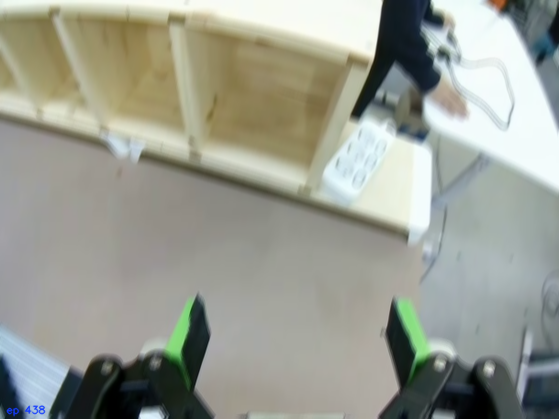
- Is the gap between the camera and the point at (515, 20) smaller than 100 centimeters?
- No
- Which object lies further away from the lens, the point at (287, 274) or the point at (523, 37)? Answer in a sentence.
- Ranking the point at (287, 274) and the point at (523, 37) by depth, the farther comes out as the point at (523, 37).
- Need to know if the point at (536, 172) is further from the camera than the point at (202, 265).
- Yes
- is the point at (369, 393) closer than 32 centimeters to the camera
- No
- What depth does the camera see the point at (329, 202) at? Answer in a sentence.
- The photo places the point at (329, 202) at a depth of 55.0 centimeters.
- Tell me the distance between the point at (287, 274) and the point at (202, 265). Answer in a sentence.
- Between the point at (287, 274) and the point at (202, 265), the distance is 14.1 centimeters.
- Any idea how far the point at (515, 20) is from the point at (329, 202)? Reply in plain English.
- Straight-line distance, the point at (515, 20) to the point at (329, 202): 519.9 centimeters.
